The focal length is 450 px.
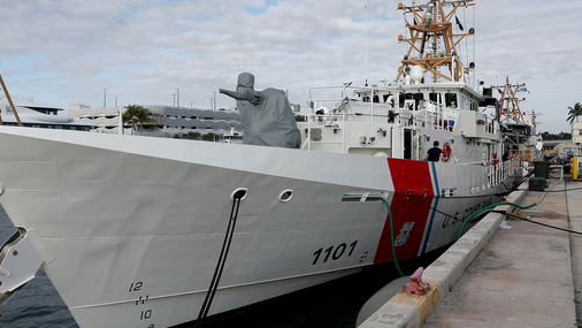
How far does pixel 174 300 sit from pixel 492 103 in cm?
1407

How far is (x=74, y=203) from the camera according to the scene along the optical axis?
4623 mm

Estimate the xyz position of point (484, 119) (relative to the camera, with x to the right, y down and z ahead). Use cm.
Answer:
(544, -129, 1335)

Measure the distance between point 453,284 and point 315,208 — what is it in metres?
2.03

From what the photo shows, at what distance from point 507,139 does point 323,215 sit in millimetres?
18366

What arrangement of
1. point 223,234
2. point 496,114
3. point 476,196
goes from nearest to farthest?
point 223,234
point 476,196
point 496,114

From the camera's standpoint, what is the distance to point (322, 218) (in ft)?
22.8

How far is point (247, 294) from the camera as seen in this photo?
679 cm

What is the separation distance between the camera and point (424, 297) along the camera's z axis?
16.2 feet

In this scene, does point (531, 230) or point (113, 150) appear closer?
point (113, 150)

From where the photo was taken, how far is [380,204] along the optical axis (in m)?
7.88

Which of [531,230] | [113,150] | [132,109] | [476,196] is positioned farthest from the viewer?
[132,109]

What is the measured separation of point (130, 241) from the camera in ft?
16.8

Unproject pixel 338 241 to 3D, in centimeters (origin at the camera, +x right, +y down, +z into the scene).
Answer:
(77, 127, 763)

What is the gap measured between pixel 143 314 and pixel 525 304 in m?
4.57

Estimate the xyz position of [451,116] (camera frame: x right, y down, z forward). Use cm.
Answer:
(428, -128, 1259)

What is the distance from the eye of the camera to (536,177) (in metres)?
19.2

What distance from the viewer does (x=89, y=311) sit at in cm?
523

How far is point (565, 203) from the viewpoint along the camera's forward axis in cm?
1543

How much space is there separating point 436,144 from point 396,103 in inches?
100

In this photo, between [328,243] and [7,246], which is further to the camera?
[328,243]

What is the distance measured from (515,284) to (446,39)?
11.9 m

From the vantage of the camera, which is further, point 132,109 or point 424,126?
point 132,109
